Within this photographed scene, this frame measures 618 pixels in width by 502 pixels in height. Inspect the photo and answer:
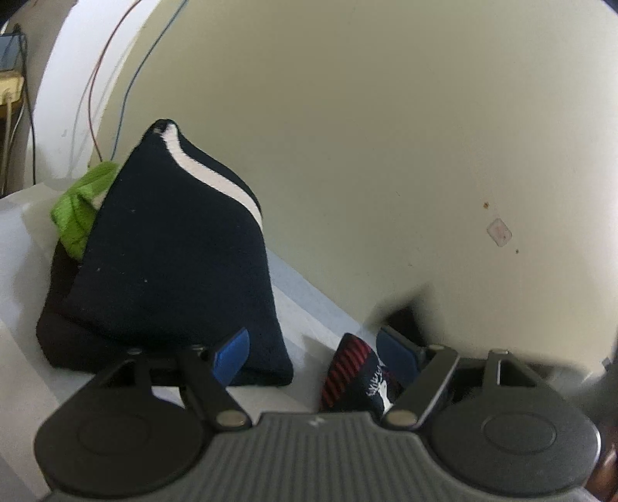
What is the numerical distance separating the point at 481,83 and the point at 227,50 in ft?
1.018

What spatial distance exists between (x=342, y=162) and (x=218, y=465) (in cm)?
31.6

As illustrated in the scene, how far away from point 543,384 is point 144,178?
10.02 inches

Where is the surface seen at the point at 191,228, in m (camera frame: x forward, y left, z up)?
(0.205, 0.098, 0.028)

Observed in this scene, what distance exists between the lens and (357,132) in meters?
0.298

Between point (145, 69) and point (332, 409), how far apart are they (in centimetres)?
48.9

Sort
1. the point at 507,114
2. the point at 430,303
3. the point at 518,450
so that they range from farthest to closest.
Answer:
the point at 430,303
the point at 507,114
the point at 518,450

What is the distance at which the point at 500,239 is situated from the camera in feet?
1.021

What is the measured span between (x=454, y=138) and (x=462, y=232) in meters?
0.113

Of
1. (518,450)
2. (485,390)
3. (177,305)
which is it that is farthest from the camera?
(177,305)

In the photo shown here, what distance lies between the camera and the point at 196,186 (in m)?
0.220

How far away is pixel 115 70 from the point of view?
27.8 cm

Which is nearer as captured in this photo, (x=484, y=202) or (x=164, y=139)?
(x=164, y=139)

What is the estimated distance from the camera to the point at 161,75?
0.295 meters

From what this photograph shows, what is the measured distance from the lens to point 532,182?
0.902ft

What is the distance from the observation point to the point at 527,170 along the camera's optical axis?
271 millimetres

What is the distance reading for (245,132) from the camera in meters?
0.317

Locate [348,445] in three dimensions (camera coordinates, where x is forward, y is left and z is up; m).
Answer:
(0.051, -0.006, -0.037)

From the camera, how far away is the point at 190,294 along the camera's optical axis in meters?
0.186

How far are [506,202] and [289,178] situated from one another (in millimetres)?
266

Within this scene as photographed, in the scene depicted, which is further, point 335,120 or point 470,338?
point 470,338

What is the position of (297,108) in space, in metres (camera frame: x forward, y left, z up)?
(0.297, 0.025, 0.180)

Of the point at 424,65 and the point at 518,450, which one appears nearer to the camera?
the point at 518,450
